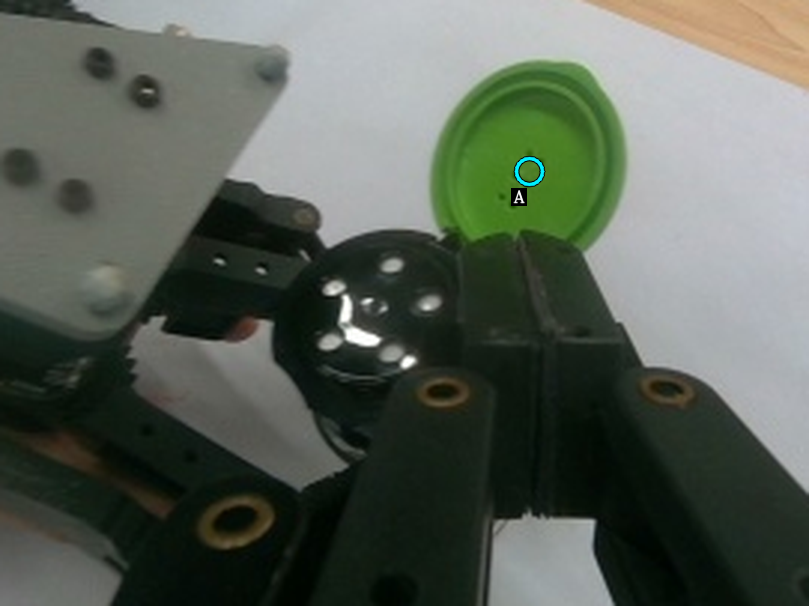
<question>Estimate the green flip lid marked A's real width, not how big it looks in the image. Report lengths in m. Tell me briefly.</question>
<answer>Maybe 0.037 metres.</answer>
